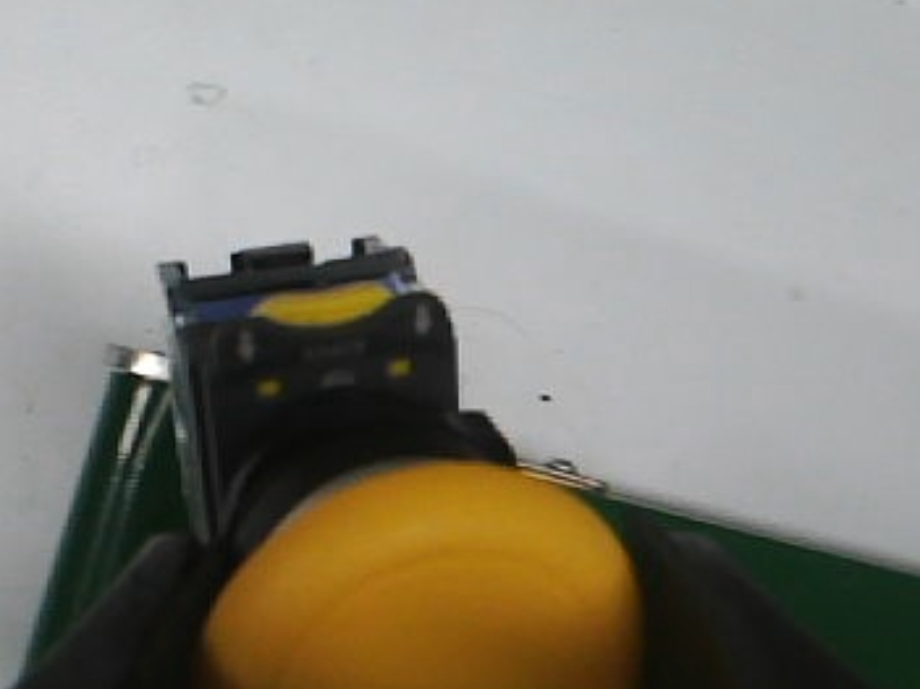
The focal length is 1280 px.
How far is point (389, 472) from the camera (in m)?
0.112
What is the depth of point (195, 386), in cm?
13.9
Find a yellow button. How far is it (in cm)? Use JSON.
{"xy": [420, 674], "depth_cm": 10.5}
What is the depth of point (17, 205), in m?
0.321
